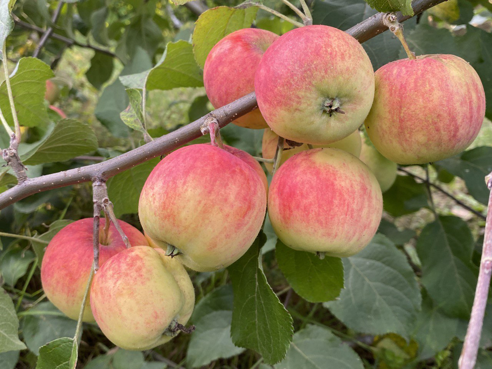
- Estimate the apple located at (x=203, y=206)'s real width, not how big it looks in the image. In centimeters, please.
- 6.0 centimetres
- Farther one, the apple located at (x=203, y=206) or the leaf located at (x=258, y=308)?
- The leaf
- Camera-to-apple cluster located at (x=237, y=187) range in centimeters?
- 29.1 centimetres
